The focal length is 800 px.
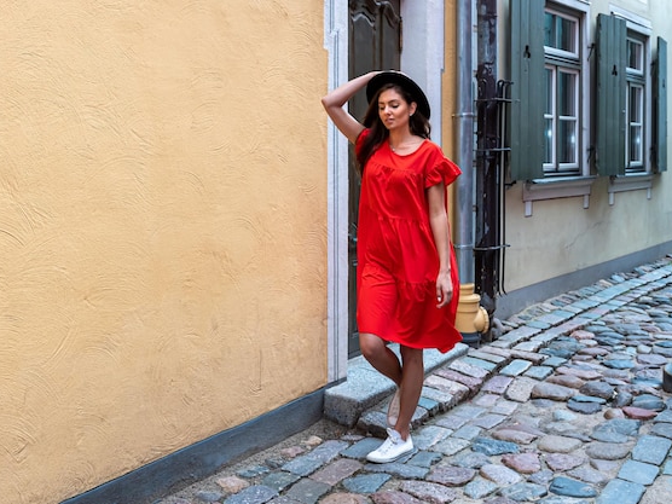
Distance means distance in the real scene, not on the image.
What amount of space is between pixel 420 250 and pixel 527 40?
4038 mm

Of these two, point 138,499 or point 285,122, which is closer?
point 138,499

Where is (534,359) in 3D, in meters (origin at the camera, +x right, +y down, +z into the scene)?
(1.41, 0.77, 5.74)

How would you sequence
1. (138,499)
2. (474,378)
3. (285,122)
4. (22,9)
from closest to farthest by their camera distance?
(22,9) → (138,499) → (285,122) → (474,378)

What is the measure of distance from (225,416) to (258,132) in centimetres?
138

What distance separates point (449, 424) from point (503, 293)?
2.38 meters

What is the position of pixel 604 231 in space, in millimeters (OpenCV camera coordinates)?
(3044, -233, 9137)

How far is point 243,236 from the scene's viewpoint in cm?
389

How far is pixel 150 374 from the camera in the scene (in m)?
3.43

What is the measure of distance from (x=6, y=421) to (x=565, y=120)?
6.95m

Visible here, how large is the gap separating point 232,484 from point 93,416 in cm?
83

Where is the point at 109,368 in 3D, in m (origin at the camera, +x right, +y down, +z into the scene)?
(-0.91, 0.47, 3.23)

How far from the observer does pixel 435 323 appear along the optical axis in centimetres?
383

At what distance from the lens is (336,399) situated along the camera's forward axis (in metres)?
4.50

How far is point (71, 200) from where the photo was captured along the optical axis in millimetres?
3034

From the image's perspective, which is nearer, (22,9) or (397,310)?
(22,9)

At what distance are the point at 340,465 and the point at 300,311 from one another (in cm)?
85

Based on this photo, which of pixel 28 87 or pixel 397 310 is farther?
pixel 397 310

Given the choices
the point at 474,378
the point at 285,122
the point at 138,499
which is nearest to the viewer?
the point at 138,499

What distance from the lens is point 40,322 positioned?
9.66 ft

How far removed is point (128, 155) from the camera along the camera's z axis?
327 centimetres

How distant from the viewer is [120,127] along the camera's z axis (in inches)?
127

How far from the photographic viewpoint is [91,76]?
308 centimetres
